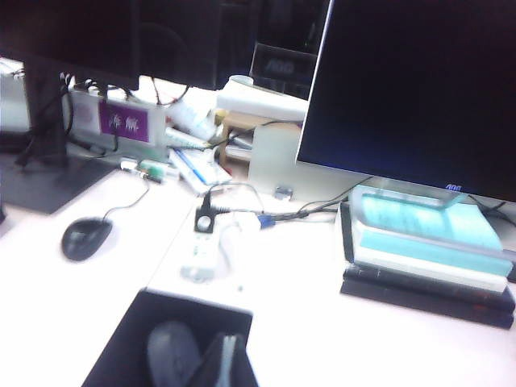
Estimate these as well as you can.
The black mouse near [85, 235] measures 6 cm across.
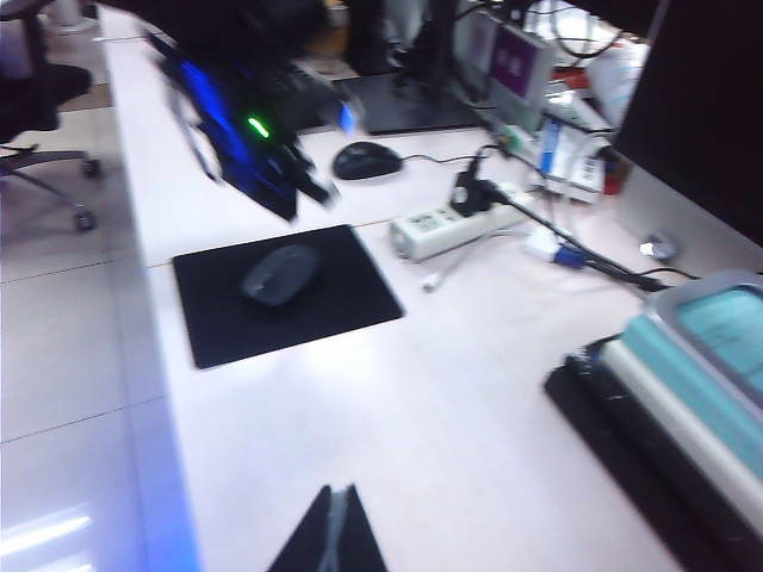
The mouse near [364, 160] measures 5 cm across.
